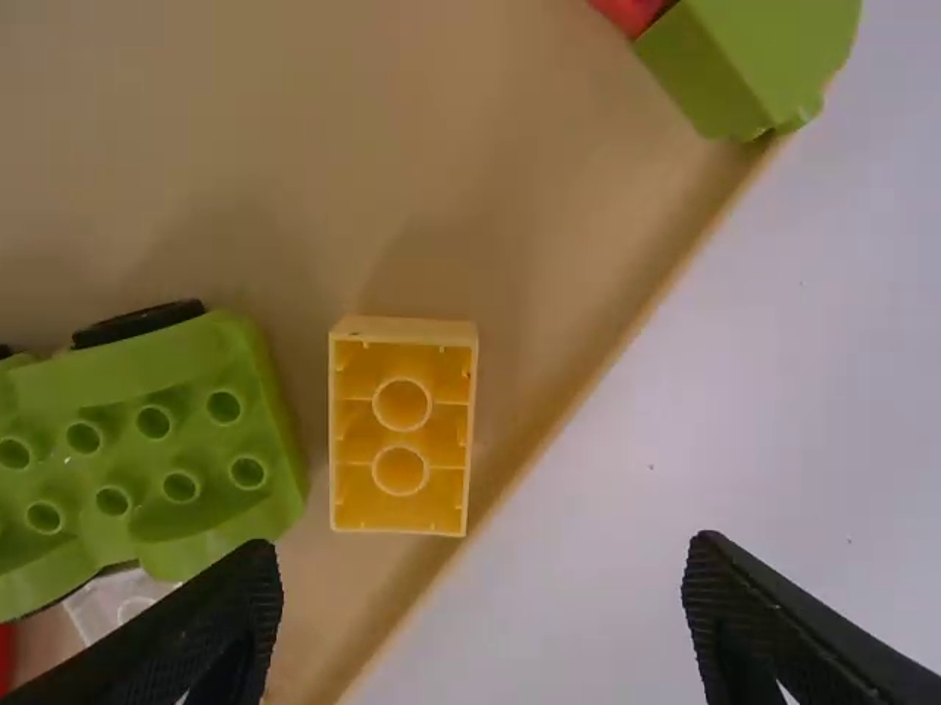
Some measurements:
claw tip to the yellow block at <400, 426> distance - 4.4 cm
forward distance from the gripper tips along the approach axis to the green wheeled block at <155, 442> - 3.7 cm
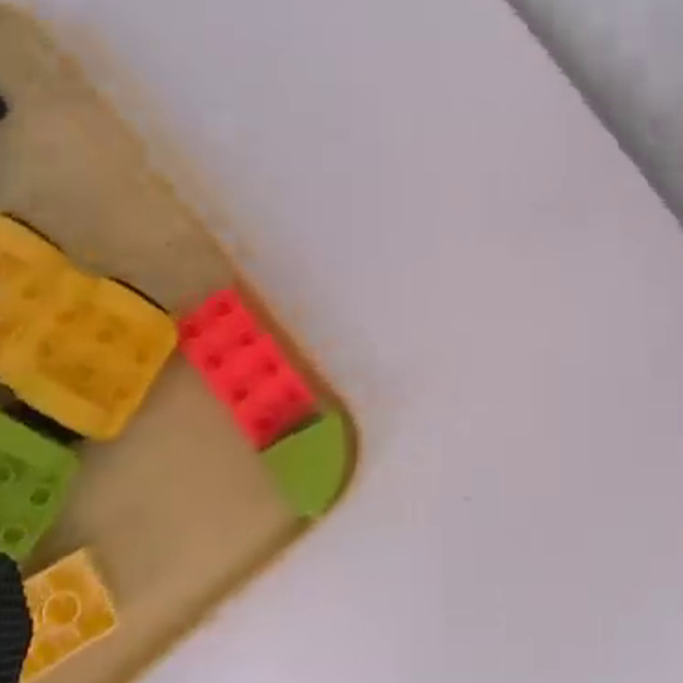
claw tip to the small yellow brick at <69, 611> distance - 21.5 cm
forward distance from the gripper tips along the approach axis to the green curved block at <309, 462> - 16.3 cm
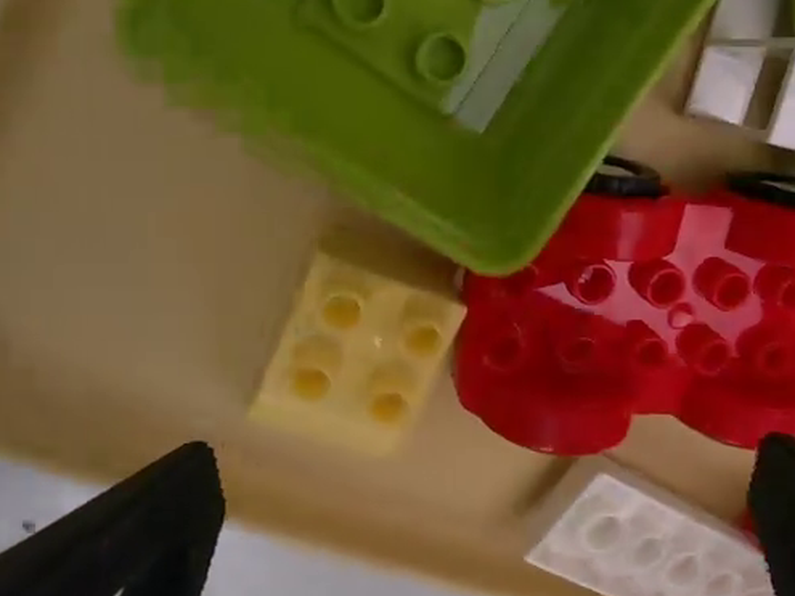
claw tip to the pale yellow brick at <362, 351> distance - 5.1 cm
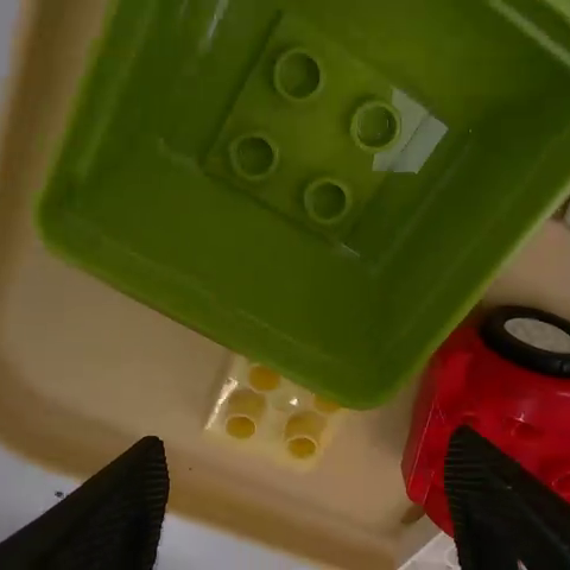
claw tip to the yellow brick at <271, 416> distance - 4.2 cm
